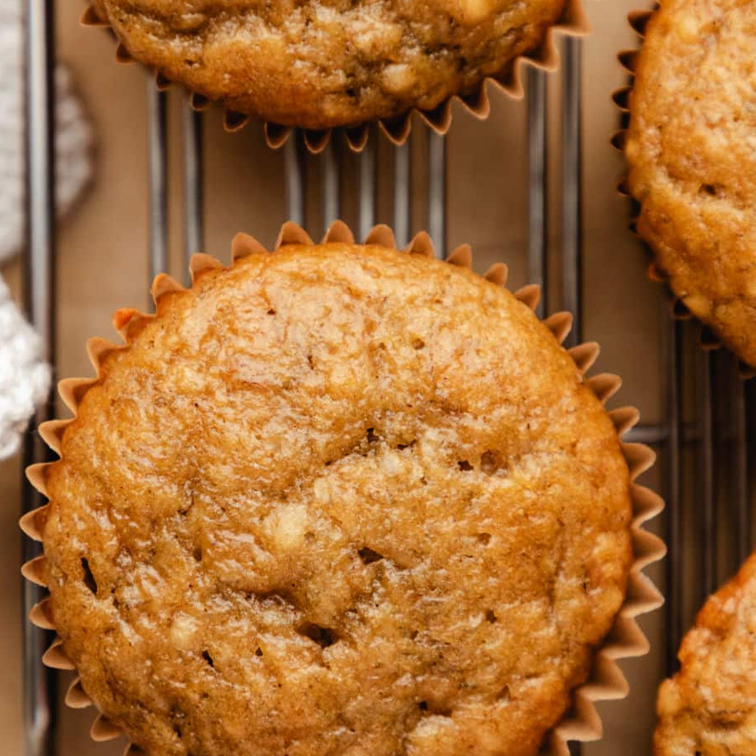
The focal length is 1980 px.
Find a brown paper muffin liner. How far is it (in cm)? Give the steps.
Position in the image: (579, 703)
Opposite edges: (93, 338), (593, 739)
Apparent size = sqrt((593 - 93)^2 + (739 - 338)^2) = 641 px
True size: about 7.6 cm
Depth = focal length * true size / apparent size = 1980 * 7.6 / 641 = 23.5 cm
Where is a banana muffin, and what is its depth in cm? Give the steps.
Position in the image: (336, 535)
Opposite edges: (52, 612), (624, 458)
Apparent size = sqrt((624 - 52)^2 + (612 - 458)^2) = 592 px
True size: about 6.7 cm
Depth = focal length * true size / apparent size = 1980 * 6.7 / 592 = 22.4 cm
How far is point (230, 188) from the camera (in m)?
0.258
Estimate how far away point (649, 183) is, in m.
0.233
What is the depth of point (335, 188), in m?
0.253
